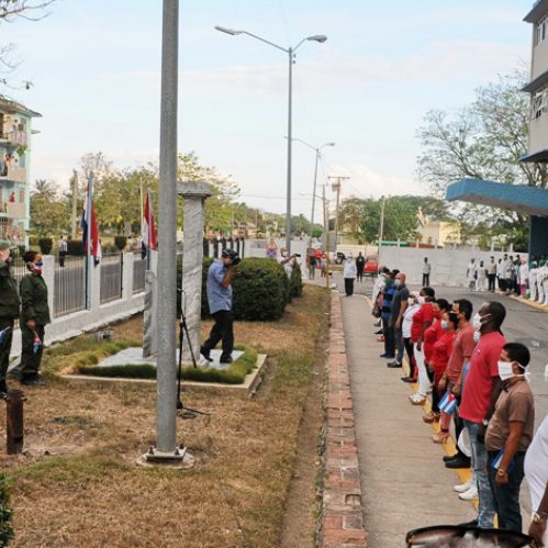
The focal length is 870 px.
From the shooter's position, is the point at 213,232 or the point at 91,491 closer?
the point at 91,491

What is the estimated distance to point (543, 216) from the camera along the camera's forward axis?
40.8 meters

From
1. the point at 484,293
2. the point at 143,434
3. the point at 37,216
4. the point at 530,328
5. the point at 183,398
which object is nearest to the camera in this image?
the point at 143,434

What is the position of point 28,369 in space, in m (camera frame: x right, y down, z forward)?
(-3.06, 1.19, 10.80)

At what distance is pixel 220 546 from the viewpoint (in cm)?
568

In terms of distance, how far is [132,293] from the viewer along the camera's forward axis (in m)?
19.9

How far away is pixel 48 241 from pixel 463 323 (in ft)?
169

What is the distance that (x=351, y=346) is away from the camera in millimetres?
18608

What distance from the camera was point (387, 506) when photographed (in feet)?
24.0

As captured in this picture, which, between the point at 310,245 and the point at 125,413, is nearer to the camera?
the point at 125,413

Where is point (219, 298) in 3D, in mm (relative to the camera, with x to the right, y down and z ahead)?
(-775, 343, 12285)

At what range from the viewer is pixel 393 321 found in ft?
49.8

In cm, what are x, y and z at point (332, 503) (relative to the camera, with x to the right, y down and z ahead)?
(47, 186, 697)

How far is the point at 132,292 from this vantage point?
1995cm

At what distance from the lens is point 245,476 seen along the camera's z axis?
24.3 feet

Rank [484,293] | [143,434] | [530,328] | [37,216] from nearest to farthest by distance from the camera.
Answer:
1. [143,434]
2. [530,328]
3. [484,293]
4. [37,216]

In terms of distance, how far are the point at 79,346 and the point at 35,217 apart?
6023cm

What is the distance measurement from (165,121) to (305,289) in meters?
27.4

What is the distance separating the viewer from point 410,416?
36.9 ft

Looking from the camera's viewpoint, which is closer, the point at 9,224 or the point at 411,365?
the point at 411,365

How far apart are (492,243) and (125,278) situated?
49710mm

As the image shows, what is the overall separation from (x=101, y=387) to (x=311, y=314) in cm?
1260

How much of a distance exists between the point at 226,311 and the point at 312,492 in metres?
5.08
